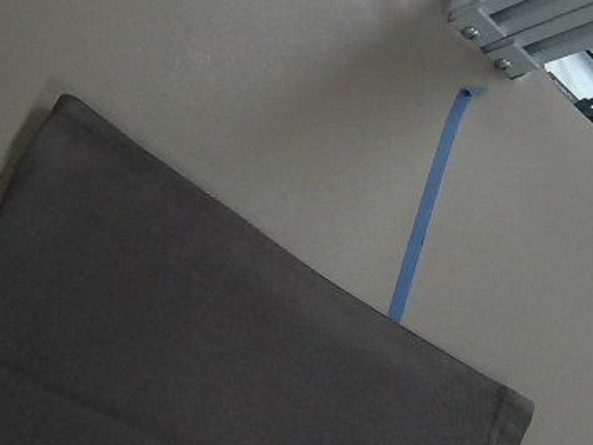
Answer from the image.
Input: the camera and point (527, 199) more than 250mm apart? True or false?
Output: true
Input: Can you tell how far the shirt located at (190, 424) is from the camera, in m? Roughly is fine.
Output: about 0.33m
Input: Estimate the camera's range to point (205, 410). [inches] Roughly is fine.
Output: about 13in
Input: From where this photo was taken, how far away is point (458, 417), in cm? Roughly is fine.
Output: about 44cm
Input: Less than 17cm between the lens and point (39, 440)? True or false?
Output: false
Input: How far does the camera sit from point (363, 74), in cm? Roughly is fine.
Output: about 43cm
